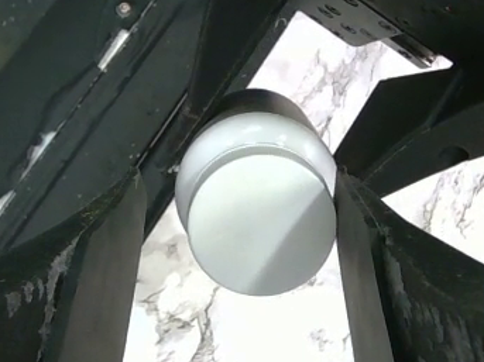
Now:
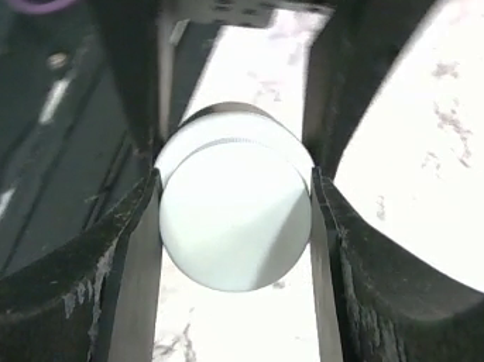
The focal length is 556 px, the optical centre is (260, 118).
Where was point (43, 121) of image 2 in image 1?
[100, 68]
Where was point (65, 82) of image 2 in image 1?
[127, 33]
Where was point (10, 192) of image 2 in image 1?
[54, 133]
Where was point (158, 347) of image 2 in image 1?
on the gripper
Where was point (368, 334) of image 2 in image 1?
on the gripper
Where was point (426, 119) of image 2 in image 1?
out of view
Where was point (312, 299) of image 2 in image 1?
on the gripper
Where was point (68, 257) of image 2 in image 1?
on the gripper
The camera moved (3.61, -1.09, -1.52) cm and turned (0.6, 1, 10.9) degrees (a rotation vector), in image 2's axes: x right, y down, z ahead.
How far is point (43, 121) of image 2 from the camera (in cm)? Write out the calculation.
In image 1: (100, 68)
Lens distortion: small
Without the rotation = (100, 68) rotated by (-0.6, -1, -10.9) degrees = (84, 106)
Shift in x = 84 - 43 = 41 px
Pixels from centre = 84 - 260 = -176 px
Depth = (focal length · move right - pixels from centre · move ahead) / shift = (556 · 3.61 - (-176) · (-1.52)) / 41 = (2007.16 - 267.52) / 41 = 1739.64 / 41 = 42.4 cm
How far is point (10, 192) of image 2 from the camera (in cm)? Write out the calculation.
In image 1: (54, 133)
Lens distortion: small
Without the rotation = (54, 133) rotated by (-0.6, -1, -10.9) degrees = (50, 179)
Shift in x = 50 - 10 = 40 px
Pixels from centre = 50 - 260 = -210 px
Depth = (focal length · move right - pixels from centre · move ahead) / shift = (556 · 3.61 - (-210) · (-1.52)) / 40 = (2007.16 - 319.2) / 40 = 1687.96 / 40 = 42.2 cm
